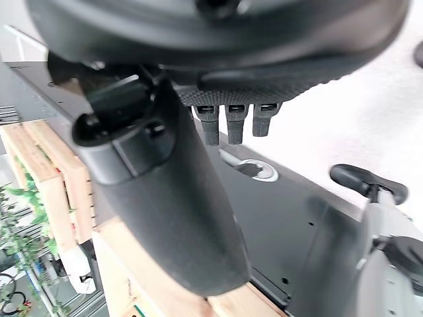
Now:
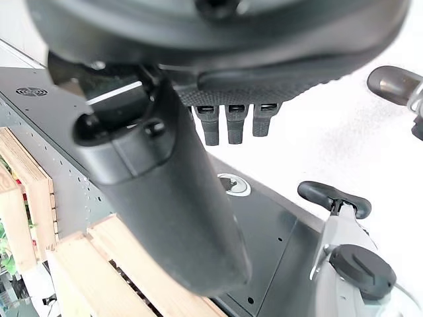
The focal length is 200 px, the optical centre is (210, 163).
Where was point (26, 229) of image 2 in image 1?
[66, 213]
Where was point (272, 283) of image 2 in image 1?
[305, 266]
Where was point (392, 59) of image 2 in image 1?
out of view
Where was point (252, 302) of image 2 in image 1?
[286, 283]
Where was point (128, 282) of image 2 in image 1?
hidden
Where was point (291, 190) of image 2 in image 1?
[320, 174]
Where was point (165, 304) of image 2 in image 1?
hidden
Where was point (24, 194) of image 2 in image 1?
[63, 181]
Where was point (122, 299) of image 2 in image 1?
[164, 276]
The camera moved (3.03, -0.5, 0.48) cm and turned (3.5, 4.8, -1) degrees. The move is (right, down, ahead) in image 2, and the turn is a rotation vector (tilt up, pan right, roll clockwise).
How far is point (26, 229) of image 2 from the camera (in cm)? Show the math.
Match in image 1: (66, 213)
Lens distortion: small
With the camera's turn undone = (66, 213) rotated by (-3.5, -4.8, 1) degrees = (35, 227)
Parallax in x = 35 − 26 = 9 px, too small to triangulate
Depth by eye ≈ 62.2 cm
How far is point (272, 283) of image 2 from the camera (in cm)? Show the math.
Match in image 1: (305, 266)
Lens distortion: small
With the camera's turn undone = (305, 266) rotated by (-3.5, -4.8, 1) degrees = (286, 279)
Parallax in x = 286 − 272 = 14 px
Pixels from centre = 286 − 210 = 76 px
Depth = (focal length × move right − pixels from centre × move ahead) / parallax = (200 × 3.03 − 76 × 0.48) / 14 = (606 − 36.48) / 14 = 569.52 / 14 = 40.7 cm
